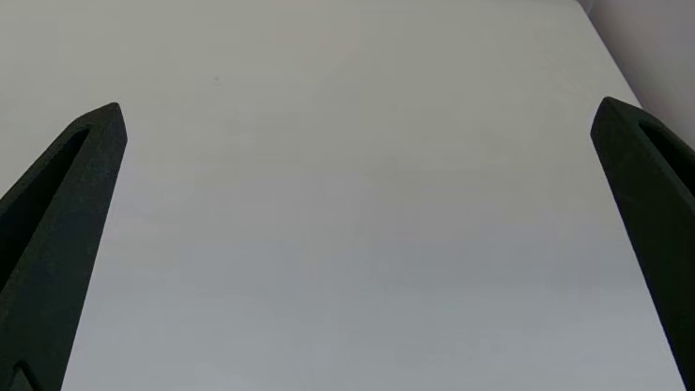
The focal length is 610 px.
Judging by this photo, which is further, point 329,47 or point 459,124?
point 329,47

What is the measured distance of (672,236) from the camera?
10.1 centimetres

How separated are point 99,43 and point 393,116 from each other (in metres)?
0.287

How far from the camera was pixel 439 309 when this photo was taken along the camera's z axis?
0.373m

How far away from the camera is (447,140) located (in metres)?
0.494

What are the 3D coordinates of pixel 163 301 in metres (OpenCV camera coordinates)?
(-0.109, 0.062, 0.355)

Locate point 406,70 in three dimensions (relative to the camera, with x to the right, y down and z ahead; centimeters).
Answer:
(5.4, -11.8, 56.6)

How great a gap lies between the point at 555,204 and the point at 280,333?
226mm

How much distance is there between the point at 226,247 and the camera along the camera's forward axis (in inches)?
15.33

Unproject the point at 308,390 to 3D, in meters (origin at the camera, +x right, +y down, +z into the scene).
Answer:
(-0.021, 0.102, 0.327)

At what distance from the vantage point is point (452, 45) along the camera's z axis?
607 mm

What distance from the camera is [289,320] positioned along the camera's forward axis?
357 millimetres

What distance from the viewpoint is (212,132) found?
473mm

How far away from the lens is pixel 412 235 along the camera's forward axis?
415mm

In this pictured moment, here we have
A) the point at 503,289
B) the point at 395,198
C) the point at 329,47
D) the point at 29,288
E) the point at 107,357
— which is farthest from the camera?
the point at 329,47

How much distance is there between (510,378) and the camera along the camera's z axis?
34.6cm

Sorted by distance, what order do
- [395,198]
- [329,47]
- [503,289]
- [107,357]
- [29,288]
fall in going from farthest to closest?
[329,47] > [395,198] > [503,289] > [107,357] > [29,288]

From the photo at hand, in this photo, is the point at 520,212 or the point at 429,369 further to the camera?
the point at 520,212

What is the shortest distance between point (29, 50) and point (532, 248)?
46.5 cm

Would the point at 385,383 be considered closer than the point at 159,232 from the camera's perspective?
Yes

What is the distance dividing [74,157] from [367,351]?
269 millimetres

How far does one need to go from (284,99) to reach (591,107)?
27.2 cm

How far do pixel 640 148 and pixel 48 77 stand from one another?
20.12 inches
